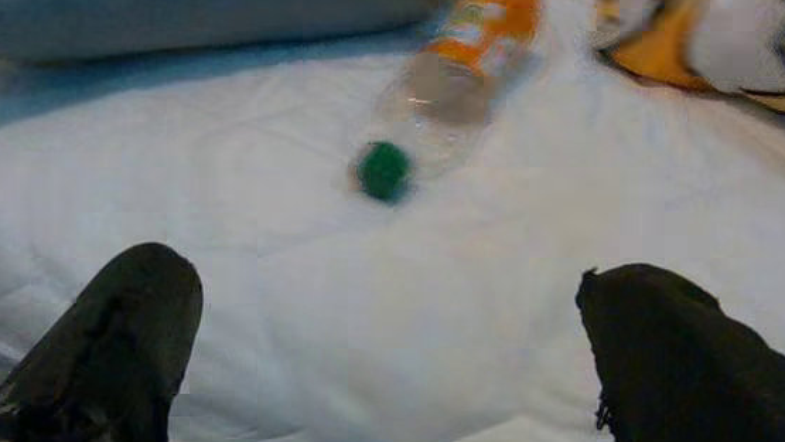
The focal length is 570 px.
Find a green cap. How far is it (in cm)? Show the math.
Location: (385, 167)
Edges: (371, 197), (397, 145)
Size in pixels = √((397 - 371)² + (197 - 145)²) = 58 px
Actual size ≈ 3.2 cm
Distance = focal length × actual size / size in pixels = 570 × 3.2 / 58 = 31.4 cm
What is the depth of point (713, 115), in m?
0.347
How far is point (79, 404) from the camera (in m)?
0.064
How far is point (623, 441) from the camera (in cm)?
8.9
